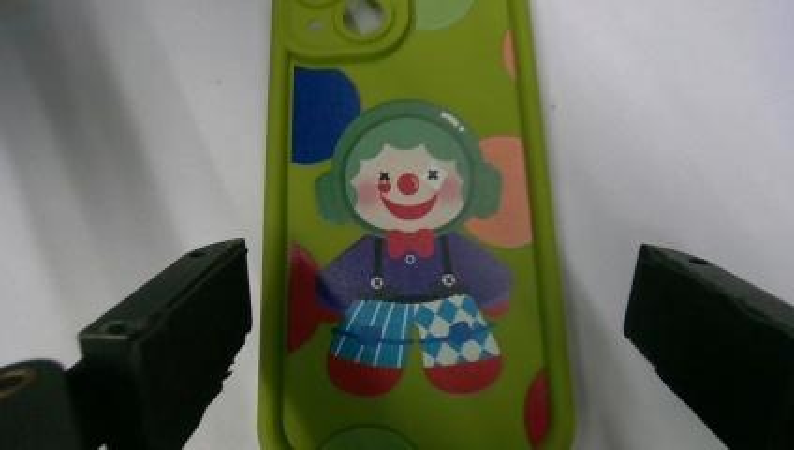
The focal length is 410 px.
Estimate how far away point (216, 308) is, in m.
0.07
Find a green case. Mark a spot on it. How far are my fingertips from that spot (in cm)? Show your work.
Where the fingertips would meet: pixel (429, 248), depth ~ 11.2 cm
Green case: pixel (414, 347), depth ~ 9.8 cm
Ahead = object depth - fingertip depth = 9.8 - 11.2 = -1.4 cm
Right of the fingertips ~ -0.5 cm
Down from the fingertips ~ 2.3 cm
Distance = sqrt(ahead**2 + right**2 + down**2) = sqrt((-1.4)**2 + (-0.5)**2 + 2.3**2) = 2.7 cm
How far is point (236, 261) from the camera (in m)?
0.08
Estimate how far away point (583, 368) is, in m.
0.11
